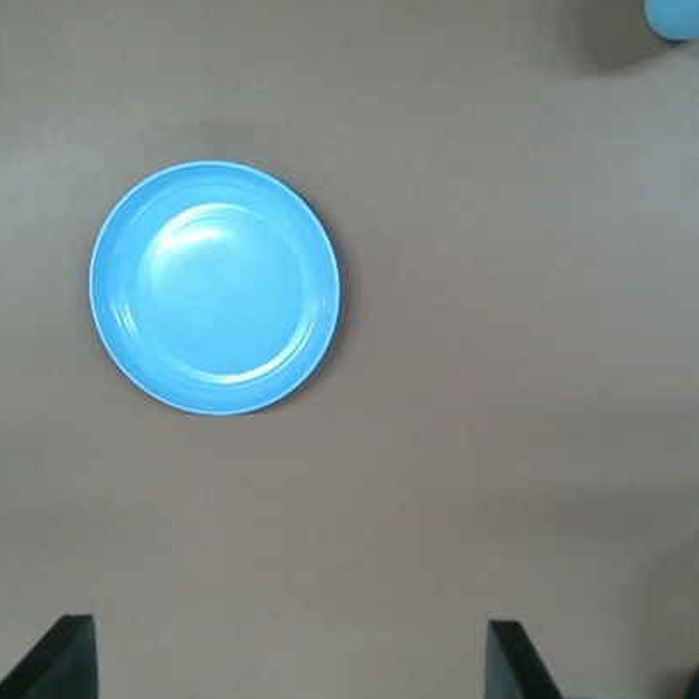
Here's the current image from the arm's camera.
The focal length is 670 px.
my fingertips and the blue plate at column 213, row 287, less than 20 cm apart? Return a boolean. false
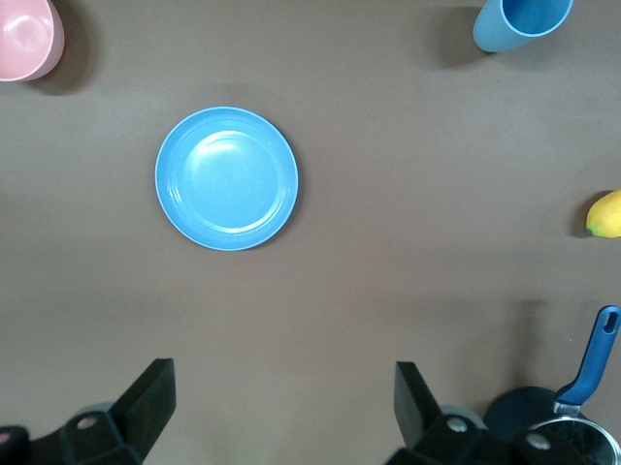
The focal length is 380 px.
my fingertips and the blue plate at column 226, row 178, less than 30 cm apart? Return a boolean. false
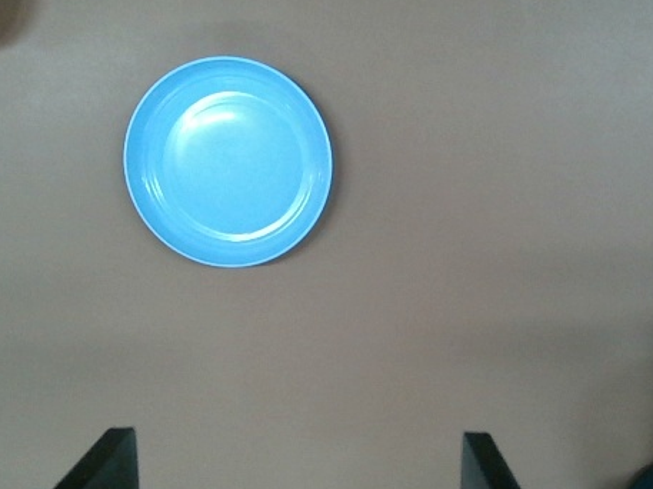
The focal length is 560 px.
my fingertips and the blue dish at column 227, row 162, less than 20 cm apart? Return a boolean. false
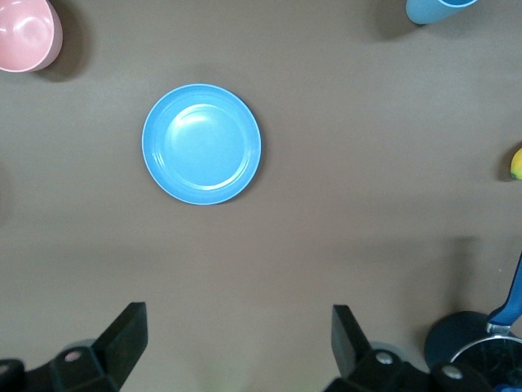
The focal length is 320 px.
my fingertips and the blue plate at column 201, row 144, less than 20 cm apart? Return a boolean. false
